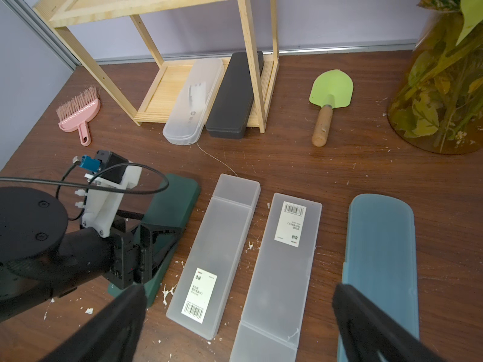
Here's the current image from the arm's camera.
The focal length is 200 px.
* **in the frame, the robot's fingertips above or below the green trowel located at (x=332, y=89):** below
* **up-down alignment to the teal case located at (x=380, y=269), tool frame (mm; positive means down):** 113
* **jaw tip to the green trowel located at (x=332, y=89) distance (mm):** 420
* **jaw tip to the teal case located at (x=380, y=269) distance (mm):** 243
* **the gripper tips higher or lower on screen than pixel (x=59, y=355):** higher
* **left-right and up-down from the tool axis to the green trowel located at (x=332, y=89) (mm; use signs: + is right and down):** 192, -61
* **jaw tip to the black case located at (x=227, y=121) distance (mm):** 320
